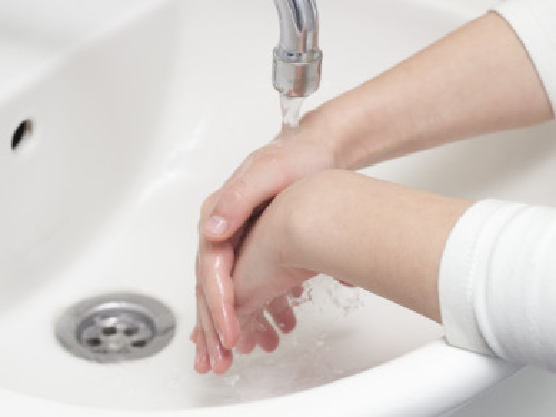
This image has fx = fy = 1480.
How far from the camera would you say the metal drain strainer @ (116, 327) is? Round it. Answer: approximately 96 cm
